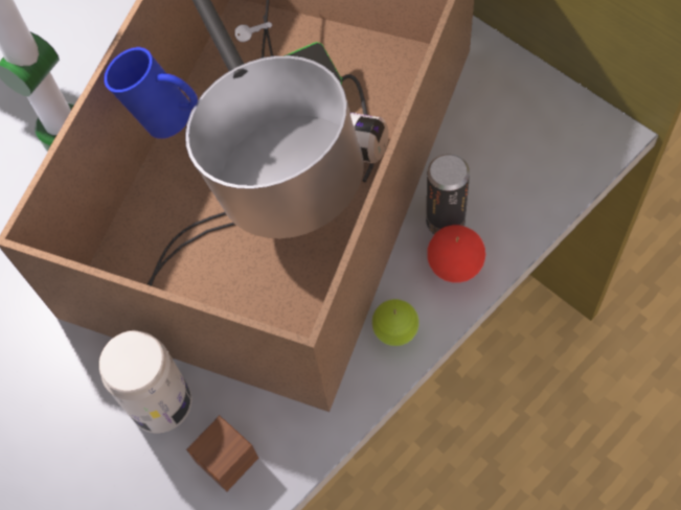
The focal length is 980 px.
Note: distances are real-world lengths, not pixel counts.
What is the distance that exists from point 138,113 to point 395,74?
43.0 centimetres

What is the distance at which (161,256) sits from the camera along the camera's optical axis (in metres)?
1.343

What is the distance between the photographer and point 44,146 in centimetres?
143.1

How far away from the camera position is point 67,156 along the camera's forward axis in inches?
47.63

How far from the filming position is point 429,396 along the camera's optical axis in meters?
1.908

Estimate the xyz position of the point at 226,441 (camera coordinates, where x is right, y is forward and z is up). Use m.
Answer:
(-0.136, 1.166, -0.223)

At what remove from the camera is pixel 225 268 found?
4.377 ft

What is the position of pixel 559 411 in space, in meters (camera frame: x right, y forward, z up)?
(0.415, 1.879, -0.297)

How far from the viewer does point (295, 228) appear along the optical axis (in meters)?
1.197

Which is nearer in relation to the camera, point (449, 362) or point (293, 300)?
point (293, 300)

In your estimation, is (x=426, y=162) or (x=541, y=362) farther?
(x=541, y=362)

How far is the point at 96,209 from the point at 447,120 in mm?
515

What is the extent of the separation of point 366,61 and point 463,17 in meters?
0.190

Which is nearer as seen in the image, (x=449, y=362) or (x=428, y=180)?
(x=428, y=180)

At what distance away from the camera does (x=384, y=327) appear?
1.229 meters

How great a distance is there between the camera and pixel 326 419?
1230 millimetres

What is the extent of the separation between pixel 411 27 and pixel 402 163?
337 mm
